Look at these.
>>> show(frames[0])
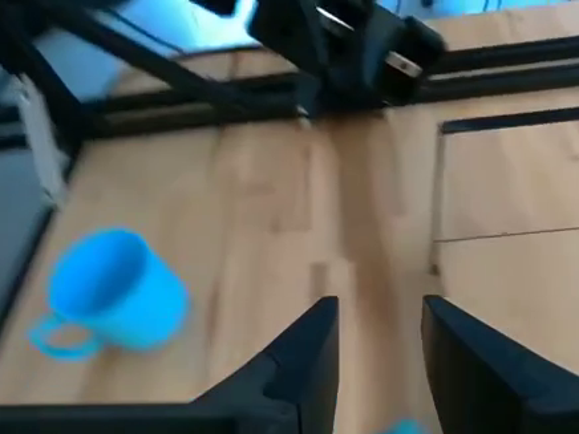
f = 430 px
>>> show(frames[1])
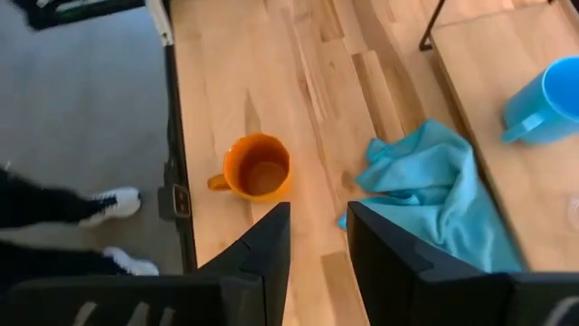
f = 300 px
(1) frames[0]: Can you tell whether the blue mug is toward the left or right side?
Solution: left
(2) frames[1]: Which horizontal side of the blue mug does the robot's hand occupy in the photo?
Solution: left
